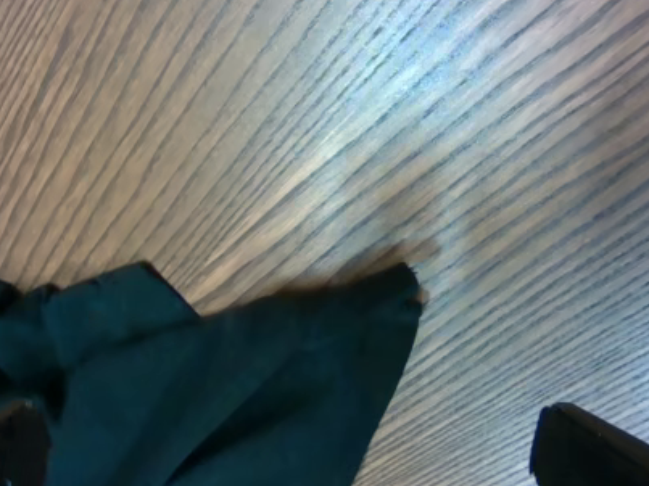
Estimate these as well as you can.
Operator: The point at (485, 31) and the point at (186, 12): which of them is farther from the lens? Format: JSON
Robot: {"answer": "point at (186, 12)"}
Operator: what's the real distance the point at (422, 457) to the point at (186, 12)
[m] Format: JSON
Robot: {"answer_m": 0.208}
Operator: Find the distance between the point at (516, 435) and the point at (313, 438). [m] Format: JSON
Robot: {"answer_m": 0.082}
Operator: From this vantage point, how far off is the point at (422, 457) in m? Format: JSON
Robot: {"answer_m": 0.224}
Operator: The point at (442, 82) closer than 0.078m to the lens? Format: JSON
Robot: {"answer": false}
